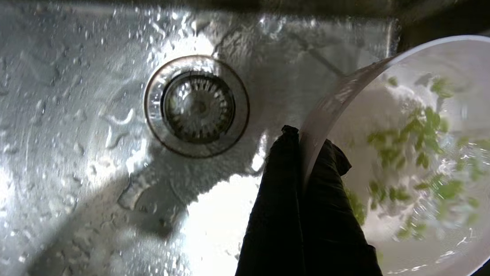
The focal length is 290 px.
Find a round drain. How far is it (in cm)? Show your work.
Position in the image: (197, 108)
Edges: (182, 57), (211, 156)
Size in pixels = √((211 - 182)² + (156 - 57)²) = 103 px
True size ≈ 11.3 cm
Depth = focal length · true size / size in pixels = 290 · 11.3 / 103 = 31.8 cm
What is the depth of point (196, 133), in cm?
33.7
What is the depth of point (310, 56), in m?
0.33
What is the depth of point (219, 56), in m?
0.32
